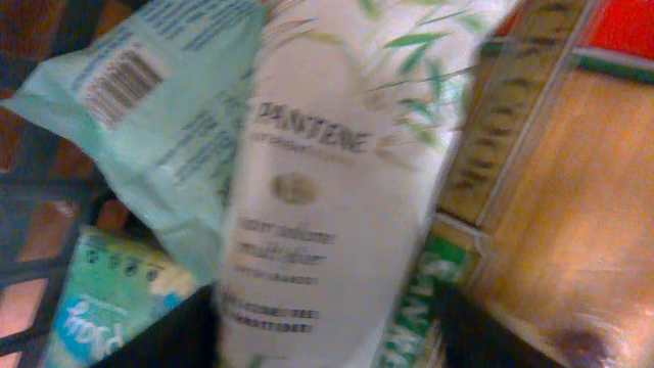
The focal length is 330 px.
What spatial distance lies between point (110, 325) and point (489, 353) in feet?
0.423

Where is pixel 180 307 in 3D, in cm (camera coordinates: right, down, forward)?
(-3.8, 3.1, 8.4)

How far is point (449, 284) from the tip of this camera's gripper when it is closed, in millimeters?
36

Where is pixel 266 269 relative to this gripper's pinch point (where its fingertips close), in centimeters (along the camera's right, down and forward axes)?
(-1.4, -1.3, -1.4)

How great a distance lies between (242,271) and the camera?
8.0 centimetres

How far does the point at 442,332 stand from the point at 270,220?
5.8 centimetres

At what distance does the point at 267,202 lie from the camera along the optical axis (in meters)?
0.080

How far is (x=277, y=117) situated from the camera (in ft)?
0.257

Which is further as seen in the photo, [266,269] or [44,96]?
[44,96]

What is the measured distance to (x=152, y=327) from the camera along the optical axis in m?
0.075

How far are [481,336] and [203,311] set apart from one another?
6.8 cm

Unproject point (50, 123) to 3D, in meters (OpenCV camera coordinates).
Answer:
(-0.088, -0.020, 0.104)

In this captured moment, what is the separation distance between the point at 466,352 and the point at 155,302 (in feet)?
0.342

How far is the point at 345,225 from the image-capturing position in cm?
8.5

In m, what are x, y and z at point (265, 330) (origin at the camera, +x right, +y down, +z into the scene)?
(-0.016, 0.037, 0.083)

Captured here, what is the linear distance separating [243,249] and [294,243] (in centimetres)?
1.3

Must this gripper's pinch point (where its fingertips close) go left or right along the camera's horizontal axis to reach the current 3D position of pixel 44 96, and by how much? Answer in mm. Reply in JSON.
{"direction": "left", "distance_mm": 87}

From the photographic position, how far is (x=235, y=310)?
8.1cm

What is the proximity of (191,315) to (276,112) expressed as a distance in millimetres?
56

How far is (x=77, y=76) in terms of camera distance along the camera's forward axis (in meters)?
0.103

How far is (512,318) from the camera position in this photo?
0.292 ft

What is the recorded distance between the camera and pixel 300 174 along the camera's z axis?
8.1 centimetres
